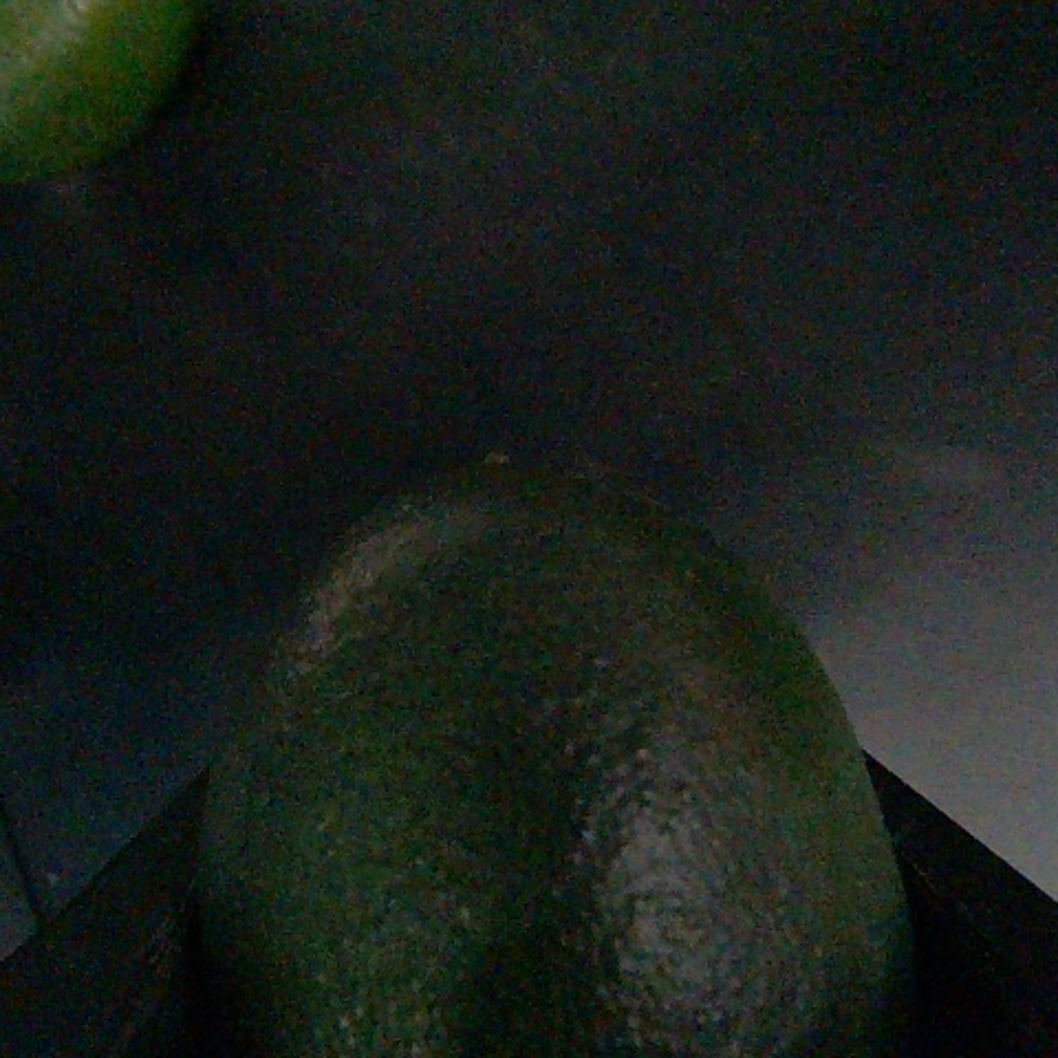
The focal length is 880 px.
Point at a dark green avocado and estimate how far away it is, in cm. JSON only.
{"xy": [543, 799], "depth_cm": 5.8}
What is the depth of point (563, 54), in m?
0.20
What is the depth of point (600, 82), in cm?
19.5
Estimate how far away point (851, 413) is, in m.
0.18
